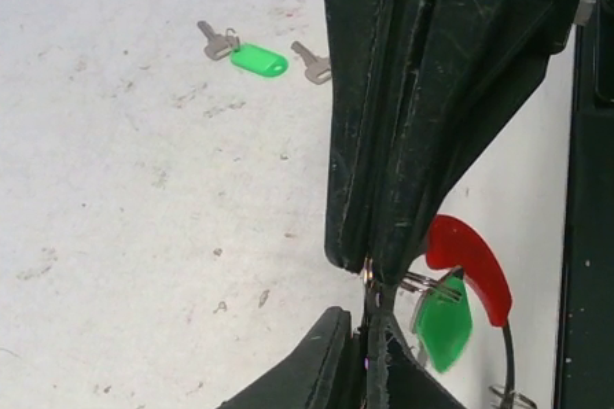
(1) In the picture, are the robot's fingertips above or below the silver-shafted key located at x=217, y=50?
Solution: Below
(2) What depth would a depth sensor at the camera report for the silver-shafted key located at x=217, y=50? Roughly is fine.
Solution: Around 450 mm
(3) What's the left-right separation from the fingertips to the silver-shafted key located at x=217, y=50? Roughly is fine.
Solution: Left 124 mm
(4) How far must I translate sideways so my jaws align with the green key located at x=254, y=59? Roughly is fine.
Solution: Left 93 mm
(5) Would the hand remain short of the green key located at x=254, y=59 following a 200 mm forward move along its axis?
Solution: Yes
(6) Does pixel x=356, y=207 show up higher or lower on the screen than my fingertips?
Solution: Higher
